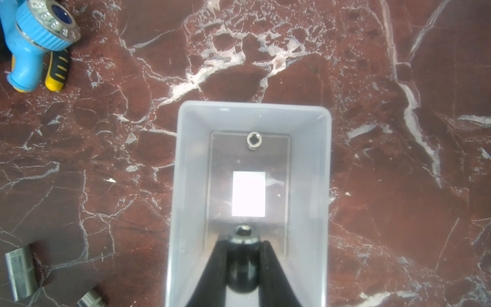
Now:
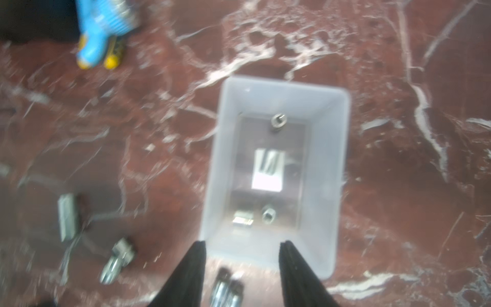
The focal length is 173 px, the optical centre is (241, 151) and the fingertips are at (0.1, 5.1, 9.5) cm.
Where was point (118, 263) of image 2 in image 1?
out of view
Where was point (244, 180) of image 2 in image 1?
[222, 207]
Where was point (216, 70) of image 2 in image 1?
[181, 83]
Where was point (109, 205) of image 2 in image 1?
[70, 251]
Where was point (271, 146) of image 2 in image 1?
[249, 167]
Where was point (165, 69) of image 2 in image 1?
[120, 87]
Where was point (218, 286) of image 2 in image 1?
out of view
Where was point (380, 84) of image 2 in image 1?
[365, 84]
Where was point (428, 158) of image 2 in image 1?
[421, 163]
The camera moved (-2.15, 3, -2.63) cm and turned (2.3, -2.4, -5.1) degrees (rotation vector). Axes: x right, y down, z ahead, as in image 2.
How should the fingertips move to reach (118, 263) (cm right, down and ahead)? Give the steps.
In image 1: out of view, so can't triangulate
Estimated depth ≈ 20.5 cm
Right of the camera ≈ -14.6 cm
Down from the camera ≈ 12.4 cm
From the fingertips = (right, down, depth) - fingertips = (-14.6, 12.4, 20.5) - (0.1, 5.1, 9.5) = (-14.7, 7.3, 11.0) cm
Between the fingers? no
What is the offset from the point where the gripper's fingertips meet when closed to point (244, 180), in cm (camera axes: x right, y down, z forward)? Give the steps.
In image 1: (222, 207)
Lens distortion: small
Without the rotation = (222, 207) rotated by (-2.3, 2.4, 5.1) degrees = (224, 213)
Parallax in y = 213 - 180 = 33 px
Pixels from centre = 213 - 151 = 62 px
Depth = (focal length * move down - pixels from centre * move ahead) / parallax = (173 * 3 - 62 * (-2.63)) / 33 = (519 - (-163.06)) / 33 = 682.06 / 33 = 20.7 cm
Right of the camera ≈ 0.4 cm
Down from the camera ≈ 3.2 cm
From the fingertips = (right, down, depth) - fingertips = (0.4, 3.2, 20.7) - (0.1, 5.1, 9.5) = (0.3, -1.9, 11.2) cm
Between the fingers? no
